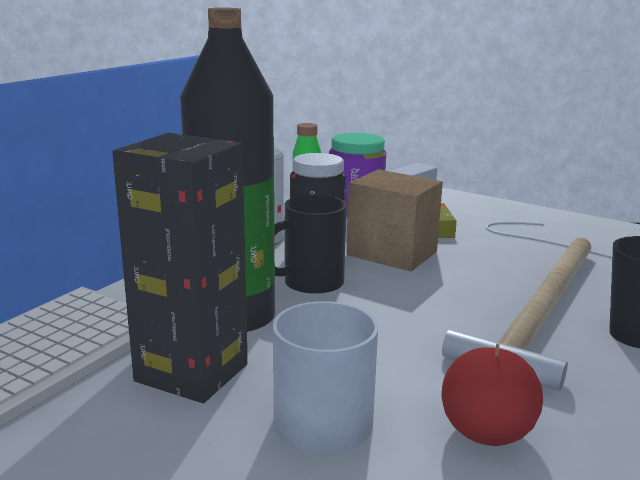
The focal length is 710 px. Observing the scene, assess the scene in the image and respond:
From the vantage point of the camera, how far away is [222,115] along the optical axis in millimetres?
641

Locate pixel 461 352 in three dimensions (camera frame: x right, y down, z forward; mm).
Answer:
(132, 105, 666)

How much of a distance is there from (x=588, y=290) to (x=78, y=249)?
2.629 feet

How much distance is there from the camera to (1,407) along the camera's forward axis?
0.575 m

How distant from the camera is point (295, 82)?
3438 mm

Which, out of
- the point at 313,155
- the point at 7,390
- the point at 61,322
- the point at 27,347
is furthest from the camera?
the point at 313,155

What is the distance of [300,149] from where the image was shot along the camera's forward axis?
3.368ft

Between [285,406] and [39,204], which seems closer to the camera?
[285,406]

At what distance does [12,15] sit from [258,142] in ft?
9.952

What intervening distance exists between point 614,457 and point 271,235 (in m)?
0.365

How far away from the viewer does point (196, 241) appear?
0.554 metres

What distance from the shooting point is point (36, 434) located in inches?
22.28

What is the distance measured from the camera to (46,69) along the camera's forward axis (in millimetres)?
3325

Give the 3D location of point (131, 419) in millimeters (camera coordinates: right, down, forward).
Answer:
(-155, 148, 586)

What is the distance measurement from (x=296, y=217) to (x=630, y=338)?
1.196ft

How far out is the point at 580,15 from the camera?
3429mm

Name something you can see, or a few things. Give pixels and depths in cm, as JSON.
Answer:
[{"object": "hammer", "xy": [530, 321], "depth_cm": 70.7}, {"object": "mug", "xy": [324, 380], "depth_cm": 52.5}]

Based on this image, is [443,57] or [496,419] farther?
[443,57]
